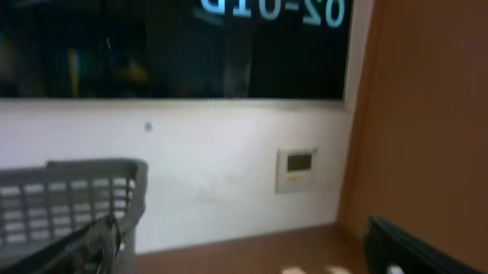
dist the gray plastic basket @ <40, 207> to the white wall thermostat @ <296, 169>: 59.9 centimeters
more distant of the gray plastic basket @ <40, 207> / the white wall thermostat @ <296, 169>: the white wall thermostat
